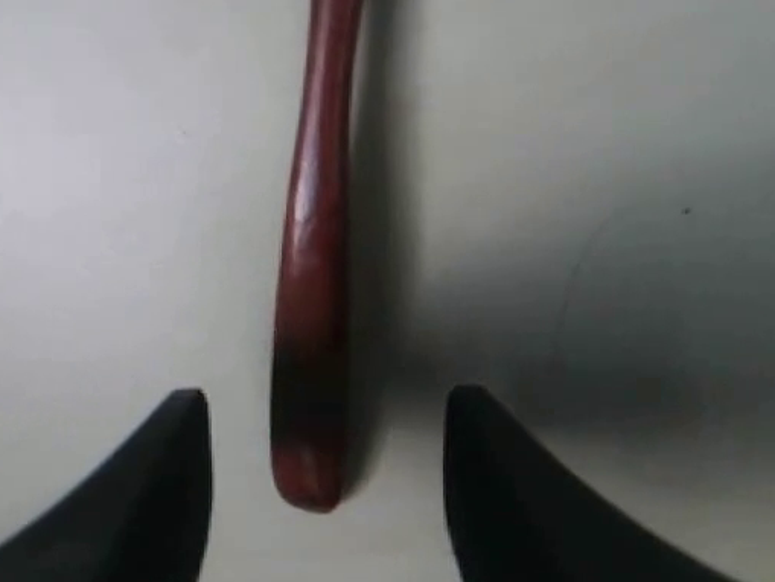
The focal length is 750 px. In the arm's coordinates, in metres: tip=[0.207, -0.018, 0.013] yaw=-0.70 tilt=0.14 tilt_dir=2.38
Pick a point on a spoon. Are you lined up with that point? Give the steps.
Spoon: pixel (317, 241)
Where the gripper would land: (335, 410)
Gap right in the image ≈ -0.003 m
Gap up in the image ≈ 0.030 m
Image right, in the arm's axes = (cos(yaw), sin(yaw)) = (cos(-0.70), sin(-0.70)) = (0.765, -0.644)
Image up, in the arm's axes = (-sin(yaw), cos(yaw)) = (0.644, 0.765)
Move = gap right * image right + gap up * image up = -0.003 * (0.765, -0.644) + 0.030 * (0.644, 0.765) = (0.017, 0.025) m
Goal = tip + move = (0.207, -0.018) + (0.017, 0.025) = (0.224, 0.007) m
Distance to move = sqrt(0.017^2 + 0.025^2) = 0.030 m
Lined up (within 0.02 m)? 0.030 >= 0.02, so no
